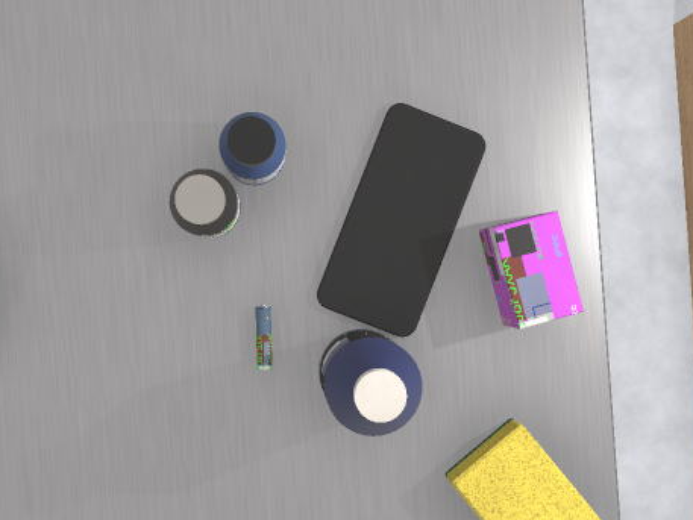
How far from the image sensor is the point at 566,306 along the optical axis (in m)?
0.745

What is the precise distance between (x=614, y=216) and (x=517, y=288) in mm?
884

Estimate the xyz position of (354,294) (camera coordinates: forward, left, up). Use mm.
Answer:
(783, -5, -24)

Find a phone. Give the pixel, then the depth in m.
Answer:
(401,220), 0.786 m

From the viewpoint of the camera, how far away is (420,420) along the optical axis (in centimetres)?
79.4

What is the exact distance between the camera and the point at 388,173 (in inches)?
30.91

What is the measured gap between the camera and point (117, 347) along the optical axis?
0.781 m

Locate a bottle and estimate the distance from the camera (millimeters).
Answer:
(205, 203), 681 millimeters

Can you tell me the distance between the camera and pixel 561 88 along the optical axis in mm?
801

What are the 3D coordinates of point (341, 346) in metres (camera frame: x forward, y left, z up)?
(0.709, 0.003, -0.055)

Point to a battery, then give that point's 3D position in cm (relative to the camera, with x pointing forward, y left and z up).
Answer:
(264, 337), at (77.7, 5.7, -5.3)

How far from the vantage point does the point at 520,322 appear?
0.743 m

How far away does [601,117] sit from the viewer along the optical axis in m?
1.582

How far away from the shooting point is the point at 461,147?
0.788 m

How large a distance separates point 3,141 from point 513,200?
35.8 centimetres
